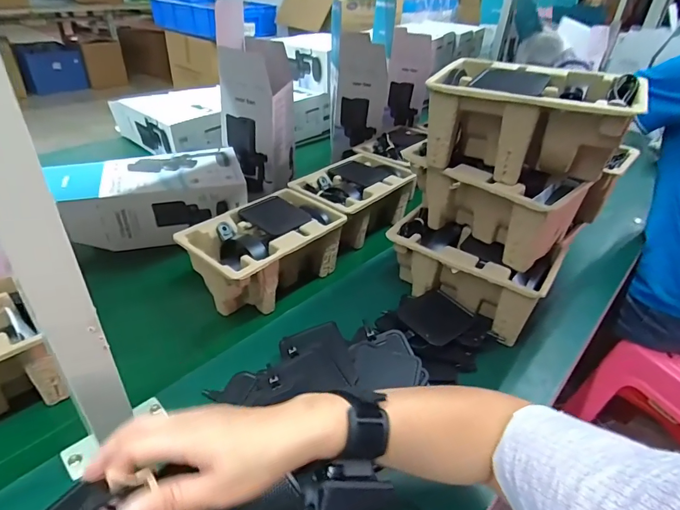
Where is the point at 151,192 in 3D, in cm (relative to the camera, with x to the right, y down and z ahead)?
(-31.1, -10.4, 68.9)

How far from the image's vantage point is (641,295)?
0.862m

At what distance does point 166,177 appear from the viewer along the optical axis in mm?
718

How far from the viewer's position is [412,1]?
98.52 inches

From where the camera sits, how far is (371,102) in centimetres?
98.2

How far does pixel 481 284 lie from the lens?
1.922ft

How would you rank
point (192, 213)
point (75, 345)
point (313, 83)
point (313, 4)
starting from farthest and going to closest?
point (313, 4)
point (313, 83)
point (192, 213)
point (75, 345)

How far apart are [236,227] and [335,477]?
0.419m

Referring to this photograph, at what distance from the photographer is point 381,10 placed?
1119 mm

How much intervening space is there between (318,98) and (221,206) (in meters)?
0.624

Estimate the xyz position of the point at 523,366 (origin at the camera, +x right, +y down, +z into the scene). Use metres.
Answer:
(0.251, 0.152, 0.569)

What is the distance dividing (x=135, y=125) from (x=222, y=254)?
0.615 m

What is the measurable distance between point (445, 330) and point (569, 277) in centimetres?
35.6

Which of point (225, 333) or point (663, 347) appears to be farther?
point (663, 347)

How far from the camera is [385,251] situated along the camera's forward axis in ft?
2.516

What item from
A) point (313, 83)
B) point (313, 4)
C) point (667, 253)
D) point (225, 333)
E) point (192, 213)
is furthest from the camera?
point (313, 4)

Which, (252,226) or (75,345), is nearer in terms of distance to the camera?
(75,345)

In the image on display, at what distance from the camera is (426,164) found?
56.6 centimetres

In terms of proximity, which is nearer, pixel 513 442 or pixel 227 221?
pixel 513 442

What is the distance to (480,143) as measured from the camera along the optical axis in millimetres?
554

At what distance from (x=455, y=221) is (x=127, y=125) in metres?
0.884

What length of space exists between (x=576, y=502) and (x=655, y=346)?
0.874 metres

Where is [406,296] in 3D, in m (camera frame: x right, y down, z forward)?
(0.099, 0.062, 0.619)
